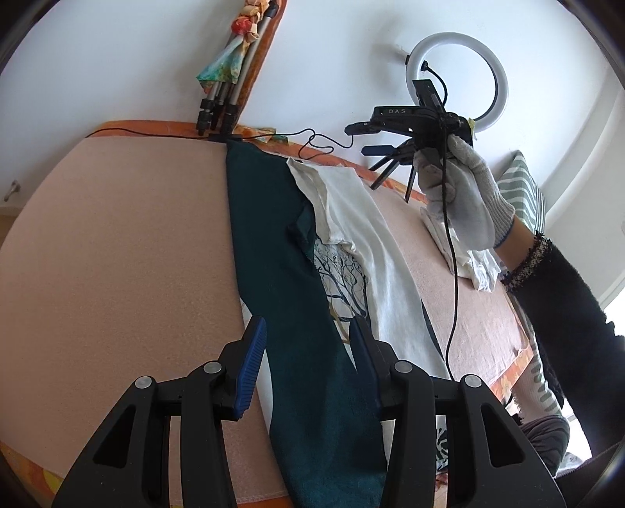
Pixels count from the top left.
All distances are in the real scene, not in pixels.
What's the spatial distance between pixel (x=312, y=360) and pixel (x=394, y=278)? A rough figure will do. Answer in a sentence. The segment joining pixel (x=312, y=360) and pixel (x=394, y=278) has a length of 8 inches.
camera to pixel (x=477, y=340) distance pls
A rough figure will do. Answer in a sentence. The estimated depth of pixel (x=477, y=340) from the camera is 14 inches.
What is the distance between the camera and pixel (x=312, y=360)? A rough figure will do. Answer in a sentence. From the lens, pixel (x=312, y=360) is about 8 inches away.
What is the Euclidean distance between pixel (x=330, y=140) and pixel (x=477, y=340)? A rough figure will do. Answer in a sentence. distance from pixel (x=330, y=140) to pixel (x=477, y=340) is roughly 22 inches
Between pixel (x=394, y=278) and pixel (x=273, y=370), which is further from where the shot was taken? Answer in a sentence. Depth comparison of pixel (x=273, y=370) and pixel (x=394, y=278): the farther is pixel (x=394, y=278).
